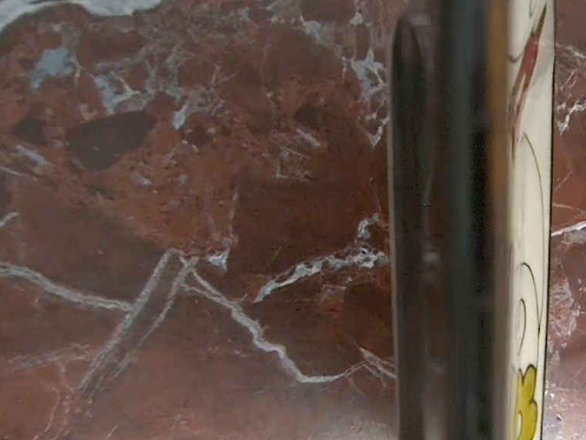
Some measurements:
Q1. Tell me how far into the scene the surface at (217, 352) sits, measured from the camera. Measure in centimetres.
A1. 21.0 cm

